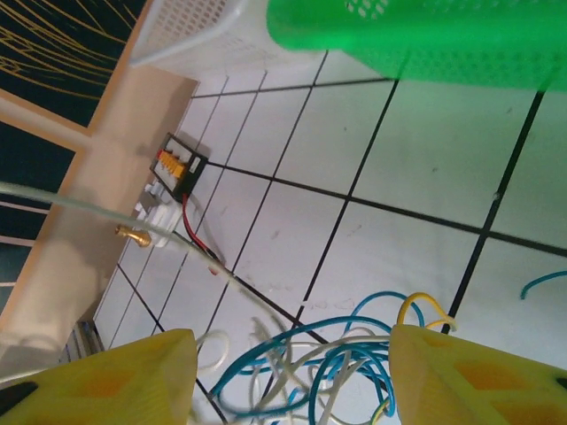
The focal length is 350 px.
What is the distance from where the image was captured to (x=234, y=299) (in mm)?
321

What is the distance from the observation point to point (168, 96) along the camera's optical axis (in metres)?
0.63

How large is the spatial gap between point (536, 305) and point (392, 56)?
15.1 cm

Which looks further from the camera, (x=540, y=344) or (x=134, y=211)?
(x=134, y=211)

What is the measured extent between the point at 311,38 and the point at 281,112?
6.99 inches

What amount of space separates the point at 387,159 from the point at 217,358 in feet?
0.73

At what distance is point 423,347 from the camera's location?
0.246 ft

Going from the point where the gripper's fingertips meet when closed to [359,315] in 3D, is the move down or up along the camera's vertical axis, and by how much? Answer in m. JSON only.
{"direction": "down", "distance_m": 0.029}

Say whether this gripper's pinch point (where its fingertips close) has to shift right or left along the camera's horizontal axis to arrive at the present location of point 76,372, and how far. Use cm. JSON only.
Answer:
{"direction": "left", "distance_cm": 4.3}

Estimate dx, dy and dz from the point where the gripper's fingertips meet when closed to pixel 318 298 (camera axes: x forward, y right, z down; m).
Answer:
(0.159, 0.023, 0.025)

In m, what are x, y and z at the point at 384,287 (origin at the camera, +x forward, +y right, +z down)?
(0.218, 0.063, 0.044)

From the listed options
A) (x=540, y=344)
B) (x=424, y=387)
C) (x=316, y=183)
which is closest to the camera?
(x=424, y=387)

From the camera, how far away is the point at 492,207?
0.616 ft

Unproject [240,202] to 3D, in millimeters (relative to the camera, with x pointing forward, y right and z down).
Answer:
(367, -45, -15)

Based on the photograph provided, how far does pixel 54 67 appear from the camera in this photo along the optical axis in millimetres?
526

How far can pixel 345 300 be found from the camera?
0.23 m

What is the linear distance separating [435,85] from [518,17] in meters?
0.14

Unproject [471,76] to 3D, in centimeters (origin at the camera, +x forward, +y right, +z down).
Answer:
(19.7, 10.7, -7.9)

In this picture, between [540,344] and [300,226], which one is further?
[300,226]

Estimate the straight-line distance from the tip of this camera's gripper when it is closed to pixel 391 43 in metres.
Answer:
0.13

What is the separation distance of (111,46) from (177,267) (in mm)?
398

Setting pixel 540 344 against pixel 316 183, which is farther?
pixel 316 183

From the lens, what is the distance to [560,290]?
0.15m

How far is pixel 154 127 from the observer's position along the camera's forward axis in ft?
2.06

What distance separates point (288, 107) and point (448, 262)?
233 mm

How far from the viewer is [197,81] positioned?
0.59 meters

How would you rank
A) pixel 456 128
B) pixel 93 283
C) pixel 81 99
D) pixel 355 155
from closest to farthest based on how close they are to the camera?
1. pixel 456 128
2. pixel 355 155
3. pixel 81 99
4. pixel 93 283
